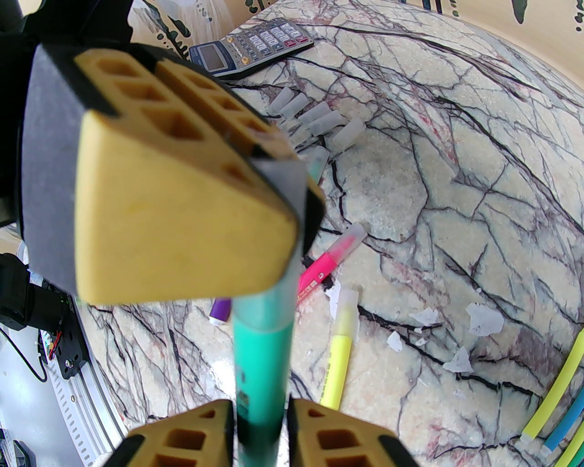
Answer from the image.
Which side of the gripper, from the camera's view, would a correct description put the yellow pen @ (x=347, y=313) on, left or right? Right.
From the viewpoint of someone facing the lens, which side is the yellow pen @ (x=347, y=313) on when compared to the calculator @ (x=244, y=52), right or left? Left.
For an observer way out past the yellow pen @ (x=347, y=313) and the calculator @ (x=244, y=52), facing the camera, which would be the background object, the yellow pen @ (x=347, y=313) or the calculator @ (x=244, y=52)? The yellow pen.
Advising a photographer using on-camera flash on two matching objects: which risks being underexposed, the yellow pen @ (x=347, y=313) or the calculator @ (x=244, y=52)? The calculator.
